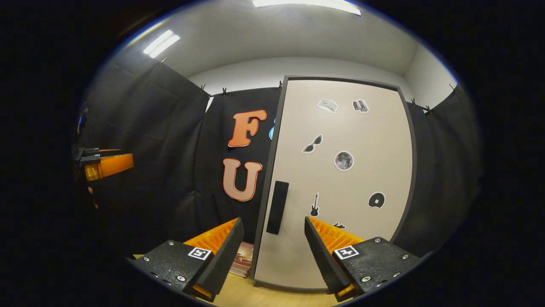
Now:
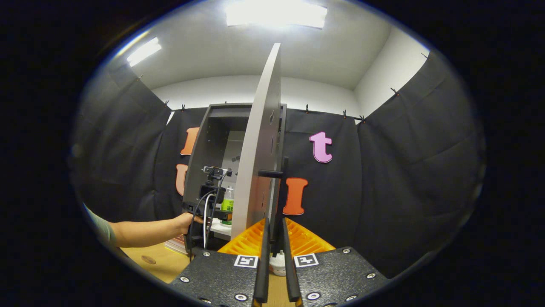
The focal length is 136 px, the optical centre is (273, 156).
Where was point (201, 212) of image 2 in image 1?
moved
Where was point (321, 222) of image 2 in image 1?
hidden
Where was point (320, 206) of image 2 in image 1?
hidden
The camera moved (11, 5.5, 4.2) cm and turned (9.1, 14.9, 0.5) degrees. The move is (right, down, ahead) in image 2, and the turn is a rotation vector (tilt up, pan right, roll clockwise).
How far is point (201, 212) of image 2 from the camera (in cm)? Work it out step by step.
In image 1: it moved, so can't triangulate
Estimated depth: about 19.4 cm
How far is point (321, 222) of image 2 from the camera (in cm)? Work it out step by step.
In image 1: hidden, so can't triangulate
Estimated depth: about 49.9 cm
